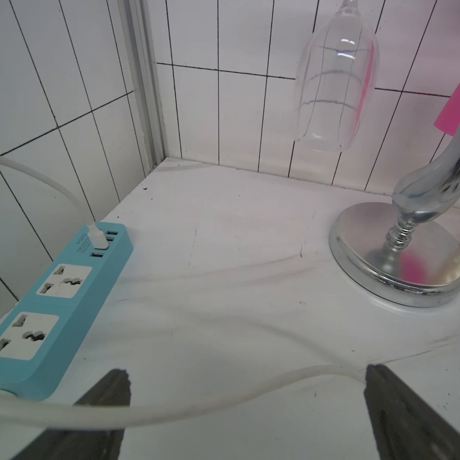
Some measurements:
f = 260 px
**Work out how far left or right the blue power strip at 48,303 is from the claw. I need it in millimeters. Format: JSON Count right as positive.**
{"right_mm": -154}

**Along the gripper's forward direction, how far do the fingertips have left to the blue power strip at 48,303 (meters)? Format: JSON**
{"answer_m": 0.102}

